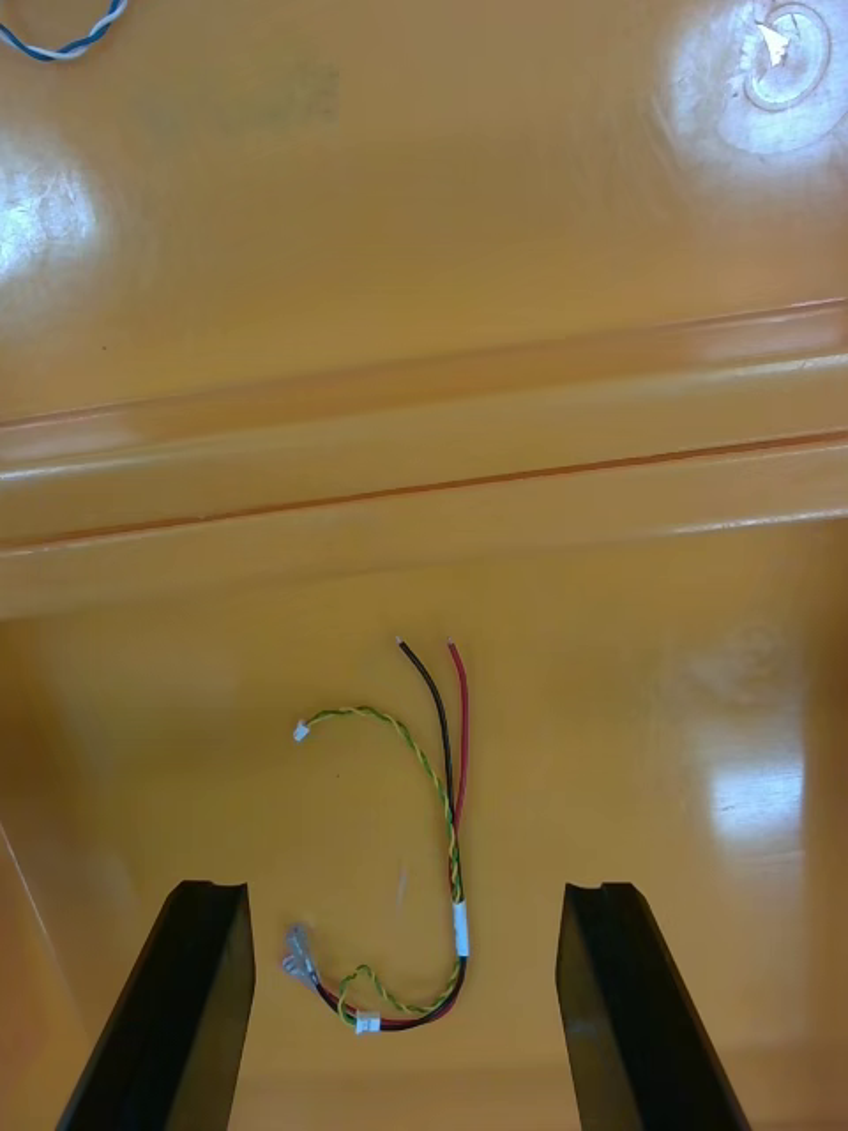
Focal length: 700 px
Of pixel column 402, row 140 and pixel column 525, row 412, pixel column 525, row 412 is higher.
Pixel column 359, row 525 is 6.4 cm above the tabletop.
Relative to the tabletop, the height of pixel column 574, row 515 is 6.4 cm.
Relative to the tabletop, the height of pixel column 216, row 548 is 6.4 cm.
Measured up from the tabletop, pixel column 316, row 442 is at 6.4 cm.
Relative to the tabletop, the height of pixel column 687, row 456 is 6.4 cm.
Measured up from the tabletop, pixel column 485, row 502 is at 6.4 cm.
